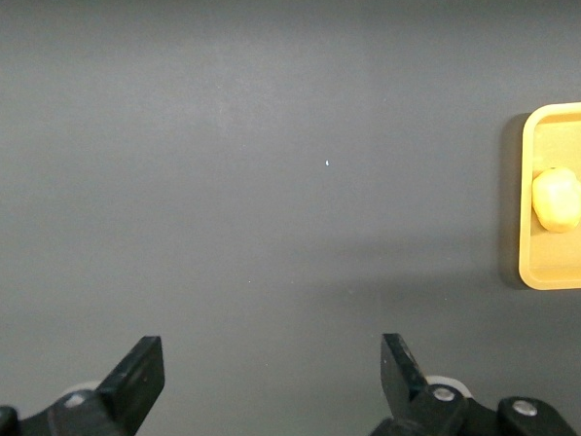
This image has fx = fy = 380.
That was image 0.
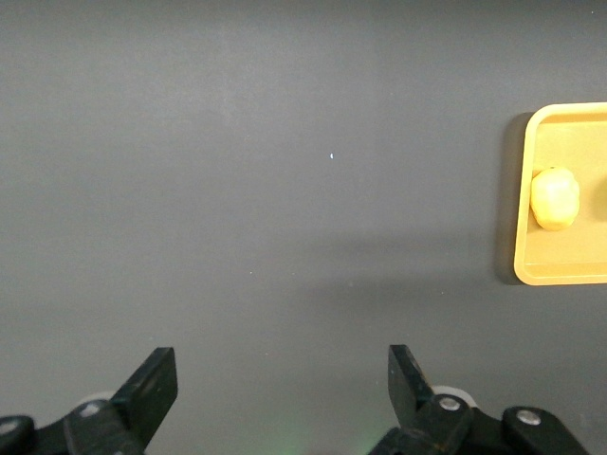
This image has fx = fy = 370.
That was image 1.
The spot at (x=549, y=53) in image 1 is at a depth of 20.0 inches.
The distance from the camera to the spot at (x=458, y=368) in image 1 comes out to 24.3 inches.
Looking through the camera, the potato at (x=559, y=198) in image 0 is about 19.3 inches away.
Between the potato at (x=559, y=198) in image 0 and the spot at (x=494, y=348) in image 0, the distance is 10.1 inches.
